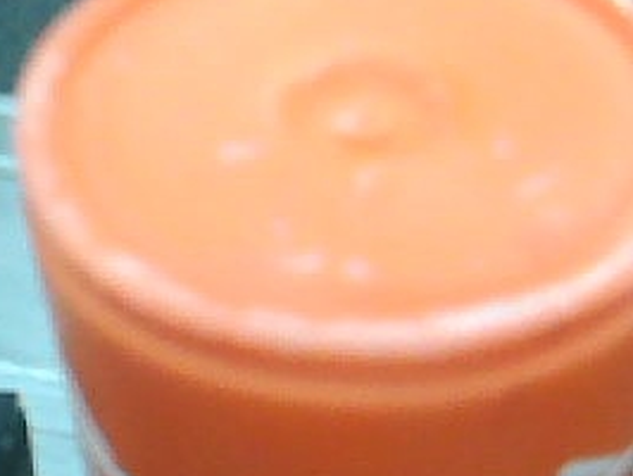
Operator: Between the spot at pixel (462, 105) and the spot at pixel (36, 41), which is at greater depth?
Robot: spot at pixel (36, 41)
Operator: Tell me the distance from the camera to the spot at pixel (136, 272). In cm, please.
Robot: 6.5
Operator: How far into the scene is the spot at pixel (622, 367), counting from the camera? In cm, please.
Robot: 7.2
